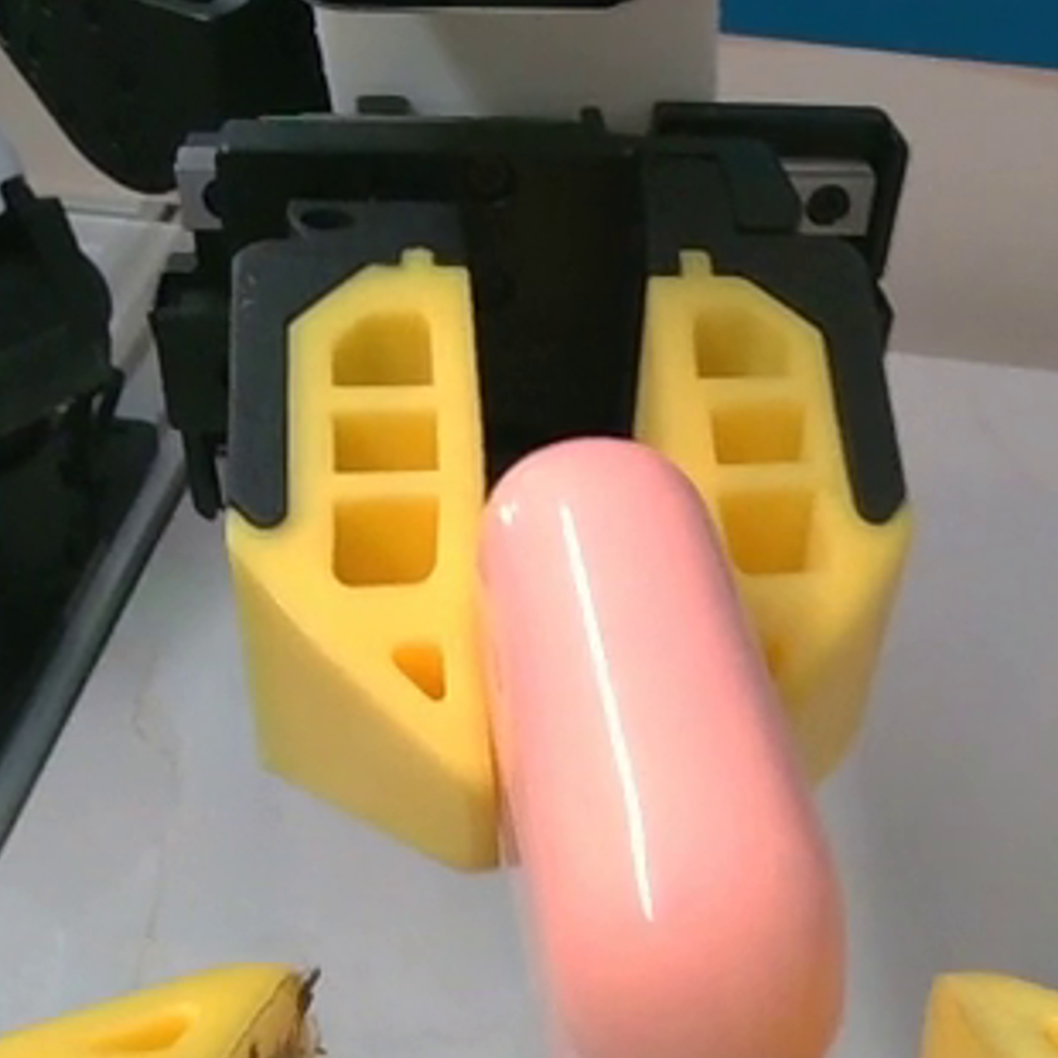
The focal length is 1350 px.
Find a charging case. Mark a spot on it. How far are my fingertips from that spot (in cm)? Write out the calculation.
Where the fingertips would meet: at (616, 1032), depth: about 9.4 cm
Charging case: at (656, 827), depth: about 9.4 cm
Forward = object depth - fingertip depth = 9.4 - 9.4 = 0.0 cm
Right of the fingertips: about 0.3 cm
Down from the fingertips: about -1.4 cm
Distance = sqrt(forward^2 + right^2 + down^2) = sqrt(0.0^2 + 0.3^2 + (-1.4)^2) = 1.4 cm
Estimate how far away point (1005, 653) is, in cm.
52.0
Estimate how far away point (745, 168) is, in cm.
16.9
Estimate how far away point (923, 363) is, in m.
0.68
